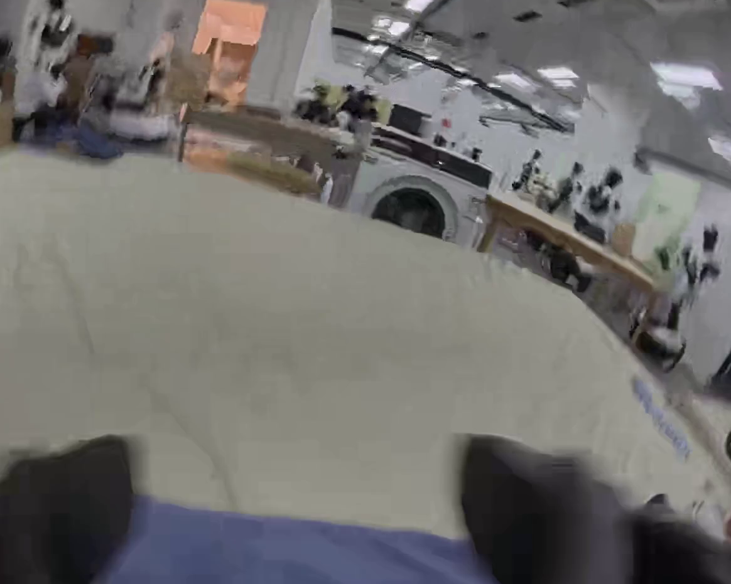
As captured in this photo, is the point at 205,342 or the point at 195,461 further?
the point at 205,342

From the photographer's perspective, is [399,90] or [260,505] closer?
[260,505]

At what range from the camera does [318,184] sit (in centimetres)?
179.4

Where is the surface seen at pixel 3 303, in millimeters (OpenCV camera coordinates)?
(-390, 19, 250)

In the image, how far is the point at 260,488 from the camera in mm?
253

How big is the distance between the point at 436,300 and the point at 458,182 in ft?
3.11

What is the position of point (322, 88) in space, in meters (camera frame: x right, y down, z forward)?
(-0.288, -1.631, 2.556)

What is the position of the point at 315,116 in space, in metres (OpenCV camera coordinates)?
(-0.347, -1.362, 2.542)

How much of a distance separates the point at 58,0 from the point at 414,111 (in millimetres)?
6952

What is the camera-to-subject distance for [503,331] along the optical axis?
719 mm

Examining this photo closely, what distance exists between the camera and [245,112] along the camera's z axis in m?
1.39

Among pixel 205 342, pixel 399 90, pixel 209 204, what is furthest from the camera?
pixel 399 90

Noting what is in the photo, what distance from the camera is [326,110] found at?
2.54 m

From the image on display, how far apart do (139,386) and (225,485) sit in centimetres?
12.5

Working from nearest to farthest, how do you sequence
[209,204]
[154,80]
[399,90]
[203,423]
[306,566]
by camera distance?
1. [306,566]
2. [203,423]
3. [209,204]
4. [154,80]
5. [399,90]

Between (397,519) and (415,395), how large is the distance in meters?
0.18

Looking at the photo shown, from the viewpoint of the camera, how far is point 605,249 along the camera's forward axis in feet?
6.43

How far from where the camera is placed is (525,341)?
715mm

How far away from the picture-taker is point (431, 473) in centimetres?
33.9

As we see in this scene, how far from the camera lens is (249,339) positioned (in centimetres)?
40.1

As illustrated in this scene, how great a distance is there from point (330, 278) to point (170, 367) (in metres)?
0.35

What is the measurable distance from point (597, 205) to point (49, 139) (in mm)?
4906

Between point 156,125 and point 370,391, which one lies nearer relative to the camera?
point 370,391
